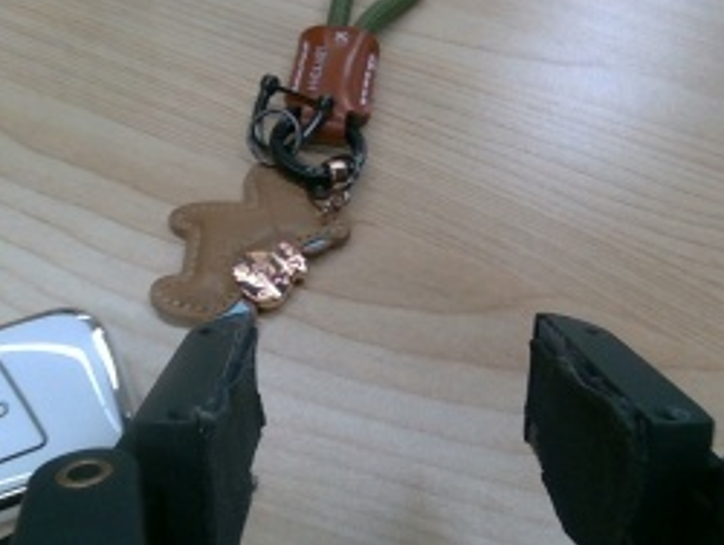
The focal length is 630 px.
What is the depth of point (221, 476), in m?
0.074
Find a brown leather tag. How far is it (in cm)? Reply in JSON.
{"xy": [227, 230], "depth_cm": 16.8}
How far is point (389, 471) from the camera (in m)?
0.146
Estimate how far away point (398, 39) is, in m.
0.209
